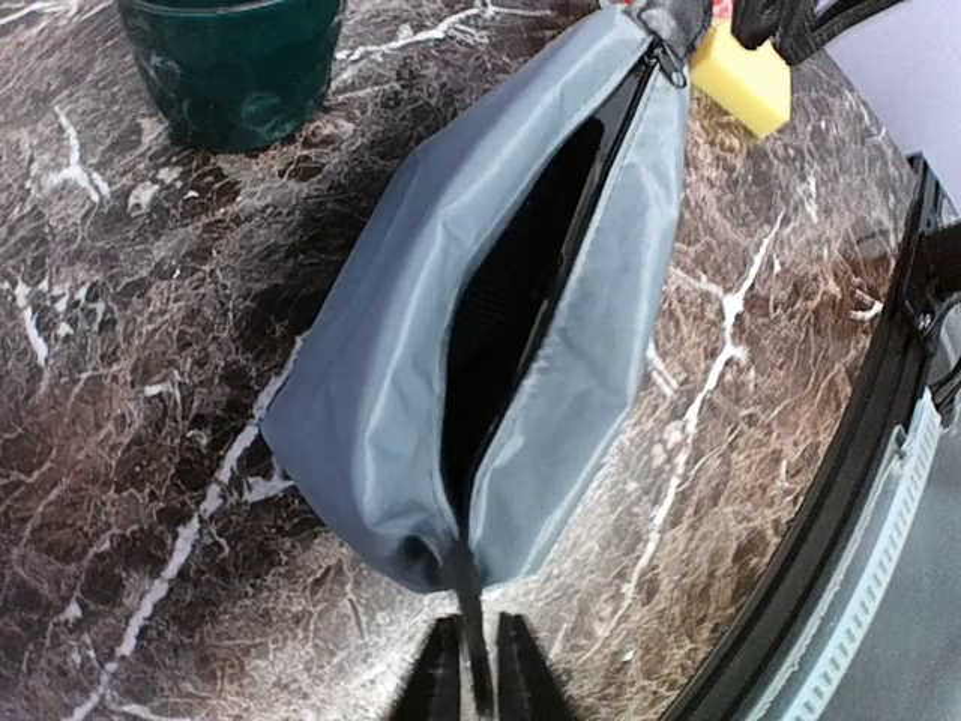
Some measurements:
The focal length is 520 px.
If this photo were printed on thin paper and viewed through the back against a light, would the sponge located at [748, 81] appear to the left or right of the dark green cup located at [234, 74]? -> Left.
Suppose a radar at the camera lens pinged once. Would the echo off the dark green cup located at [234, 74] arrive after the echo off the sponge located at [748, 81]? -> No.
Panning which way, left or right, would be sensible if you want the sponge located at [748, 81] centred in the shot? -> Right.
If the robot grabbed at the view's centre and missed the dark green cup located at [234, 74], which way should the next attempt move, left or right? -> Left.
